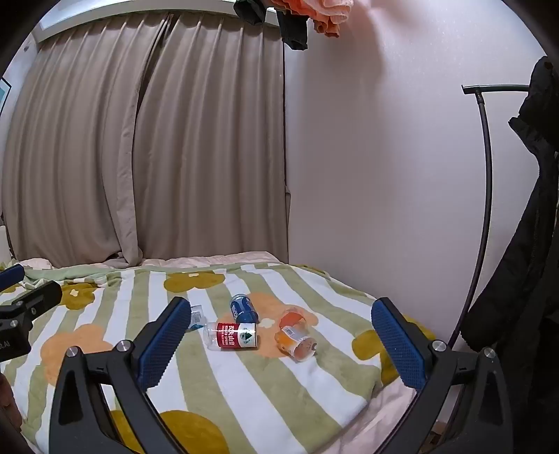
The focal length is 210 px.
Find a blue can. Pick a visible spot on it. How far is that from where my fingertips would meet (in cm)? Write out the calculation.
Where the fingertips would meet: pixel (282, 295), depth: about 12.9 cm
Blue can: pixel (243, 311), depth: about 54.5 cm
Forward = object depth - fingertip depth = 54.5 - 12.9 = 41.6 cm
Right of the fingertips: about -10.0 cm
Down from the fingertips: about 16.5 cm
Straight-line distance = sqrt(forward^2 + right^2 + down^2) = sqrt(41.6^2 + (-10.0)^2 + 16.5^2) = 45.9 cm
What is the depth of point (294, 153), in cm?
125.5
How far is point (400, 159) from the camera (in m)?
0.664
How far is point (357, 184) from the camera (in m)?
0.868
